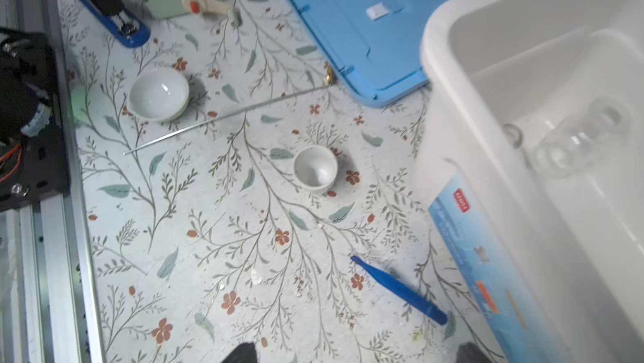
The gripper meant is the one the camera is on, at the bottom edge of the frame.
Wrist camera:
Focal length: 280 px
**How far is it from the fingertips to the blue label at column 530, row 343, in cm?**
around 15.9 cm

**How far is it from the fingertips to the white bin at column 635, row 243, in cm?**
around 35.3 cm

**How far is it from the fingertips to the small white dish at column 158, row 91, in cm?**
around 35.8 cm

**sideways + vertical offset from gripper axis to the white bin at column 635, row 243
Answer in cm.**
right 29.5 cm; down 8.2 cm

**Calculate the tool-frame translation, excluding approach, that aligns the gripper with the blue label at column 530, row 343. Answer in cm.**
right 12.1 cm; down 8.1 cm

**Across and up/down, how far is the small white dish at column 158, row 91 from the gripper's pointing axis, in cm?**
left 22.3 cm; up 4.8 cm

